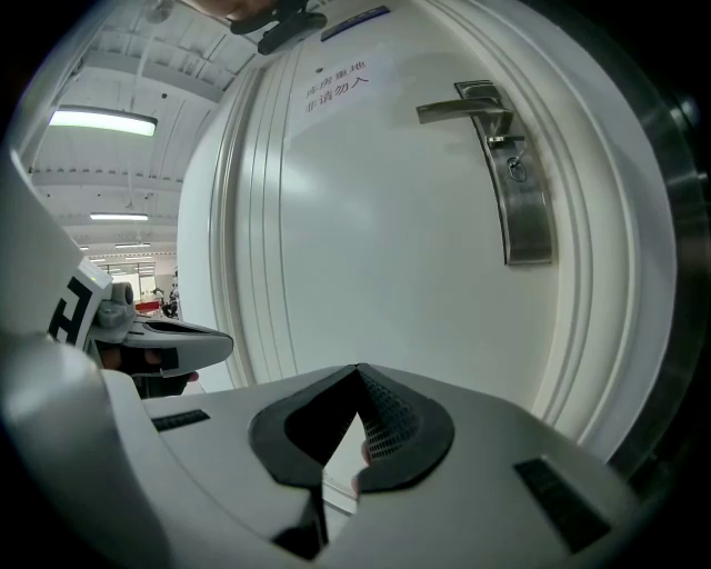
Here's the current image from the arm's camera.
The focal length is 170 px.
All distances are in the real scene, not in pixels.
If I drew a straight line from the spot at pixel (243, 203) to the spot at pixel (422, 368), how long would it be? My estimate is 66.8 centimeters.
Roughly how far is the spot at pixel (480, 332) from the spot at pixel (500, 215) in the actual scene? I'd say 16.5 centimeters.
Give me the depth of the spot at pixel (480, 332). Somewhere near 20.0 centimeters.
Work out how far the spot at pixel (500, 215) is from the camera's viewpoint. Its depth is about 17.6 centimeters.
